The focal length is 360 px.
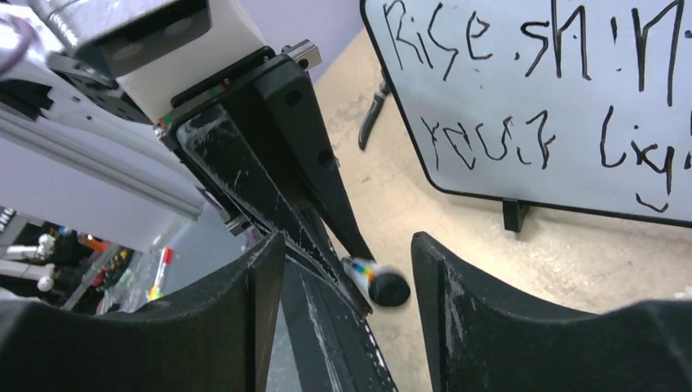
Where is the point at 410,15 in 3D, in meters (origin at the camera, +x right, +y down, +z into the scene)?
(0.043, -0.136, 0.258)

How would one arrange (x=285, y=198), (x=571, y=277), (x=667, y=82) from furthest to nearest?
(x=571, y=277), (x=667, y=82), (x=285, y=198)

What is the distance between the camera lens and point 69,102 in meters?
0.388

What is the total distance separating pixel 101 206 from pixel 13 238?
0.778 meters

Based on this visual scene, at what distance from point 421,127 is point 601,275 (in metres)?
0.188

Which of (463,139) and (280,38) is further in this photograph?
(280,38)

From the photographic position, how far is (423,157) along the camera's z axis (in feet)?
1.171

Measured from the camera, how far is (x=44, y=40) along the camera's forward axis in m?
0.250

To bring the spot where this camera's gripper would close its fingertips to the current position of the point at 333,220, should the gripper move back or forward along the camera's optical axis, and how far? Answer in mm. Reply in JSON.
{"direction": "forward", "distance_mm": 20}

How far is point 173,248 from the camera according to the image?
873 mm

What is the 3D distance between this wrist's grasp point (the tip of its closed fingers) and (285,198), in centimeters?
4.1

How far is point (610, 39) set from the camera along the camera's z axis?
0.190 m

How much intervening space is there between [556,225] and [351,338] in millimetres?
239

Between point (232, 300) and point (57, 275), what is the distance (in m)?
1.801

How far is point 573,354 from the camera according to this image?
0.056 m

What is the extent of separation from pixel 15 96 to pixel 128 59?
1.250ft

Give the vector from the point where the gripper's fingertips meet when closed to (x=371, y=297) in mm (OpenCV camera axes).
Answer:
(11, 19, 18)

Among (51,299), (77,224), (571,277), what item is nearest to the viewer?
(571,277)

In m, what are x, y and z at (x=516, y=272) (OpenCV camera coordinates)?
(0.145, 0.063, 0.310)

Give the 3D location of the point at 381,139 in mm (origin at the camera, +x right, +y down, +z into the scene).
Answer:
(42, -90, 519)

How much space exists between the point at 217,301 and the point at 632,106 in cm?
24.3

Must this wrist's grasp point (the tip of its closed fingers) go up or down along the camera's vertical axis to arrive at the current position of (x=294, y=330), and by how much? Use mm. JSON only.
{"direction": "down", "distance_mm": 141}

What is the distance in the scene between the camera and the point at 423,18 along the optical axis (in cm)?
25.2

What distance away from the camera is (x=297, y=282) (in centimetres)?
49.6

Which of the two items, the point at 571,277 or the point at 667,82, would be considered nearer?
the point at 667,82

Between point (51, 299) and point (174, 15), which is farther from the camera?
point (51, 299)

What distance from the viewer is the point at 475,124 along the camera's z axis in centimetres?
28.7
